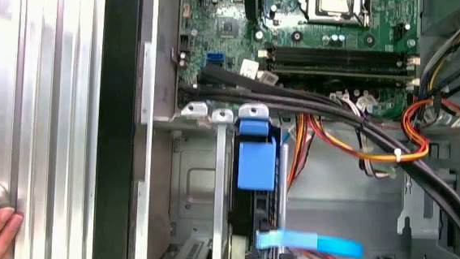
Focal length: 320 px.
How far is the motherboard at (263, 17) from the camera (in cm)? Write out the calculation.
True size ≈ 24.8 cm
Endpoints: (180, 17), (419, 17)
Apparent size = 419 − 180 = 239 px
Depth = focal length × true size ÷ apparent size = 320 × 24.8 ÷ 239 = 33.2 cm
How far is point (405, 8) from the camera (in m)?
0.333
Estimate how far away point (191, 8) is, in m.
0.328
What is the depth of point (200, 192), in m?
0.337
